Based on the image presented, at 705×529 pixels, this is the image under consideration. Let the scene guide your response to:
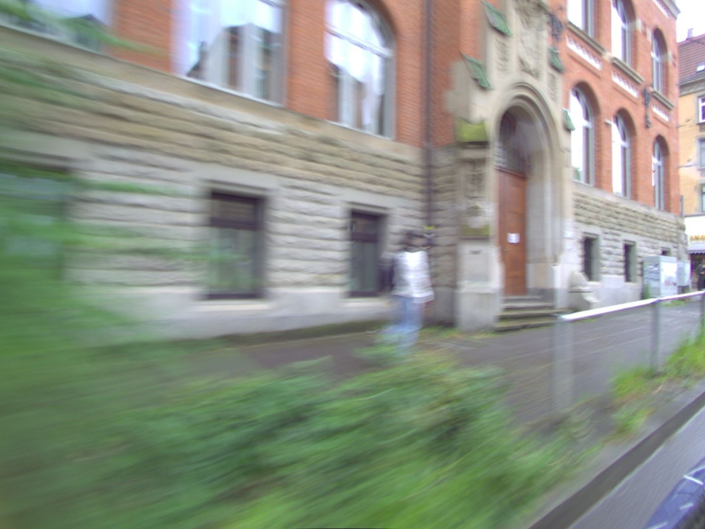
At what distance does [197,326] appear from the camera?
633cm

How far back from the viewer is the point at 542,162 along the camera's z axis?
1139 cm

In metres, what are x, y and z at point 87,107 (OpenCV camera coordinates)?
(-1.54, -0.88, 2.51)

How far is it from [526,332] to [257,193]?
553 centimetres

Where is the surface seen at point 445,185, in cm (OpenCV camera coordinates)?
(195, -161, 924)

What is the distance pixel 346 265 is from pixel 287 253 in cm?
165

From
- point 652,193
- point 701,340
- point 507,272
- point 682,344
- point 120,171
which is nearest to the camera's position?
point 120,171

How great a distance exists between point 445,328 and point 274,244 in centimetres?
352

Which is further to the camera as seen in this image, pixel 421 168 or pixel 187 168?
pixel 421 168

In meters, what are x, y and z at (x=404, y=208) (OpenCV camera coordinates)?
(1.09, -1.12, 9.13)

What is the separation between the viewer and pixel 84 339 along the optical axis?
5397mm

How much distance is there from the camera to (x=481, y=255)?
8422 mm

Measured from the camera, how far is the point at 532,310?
9995mm

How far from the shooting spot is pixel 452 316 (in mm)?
9009

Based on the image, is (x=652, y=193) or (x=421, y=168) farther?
(x=652, y=193)

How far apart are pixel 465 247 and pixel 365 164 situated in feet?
8.11

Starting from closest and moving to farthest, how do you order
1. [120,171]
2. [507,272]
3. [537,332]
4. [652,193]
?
[120,171]
[537,332]
[507,272]
[652,193]

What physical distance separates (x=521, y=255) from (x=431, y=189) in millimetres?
3450

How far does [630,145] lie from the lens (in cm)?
1559

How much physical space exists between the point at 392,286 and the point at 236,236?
294cm

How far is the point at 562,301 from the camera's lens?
36.3 feet

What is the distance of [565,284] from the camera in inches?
440
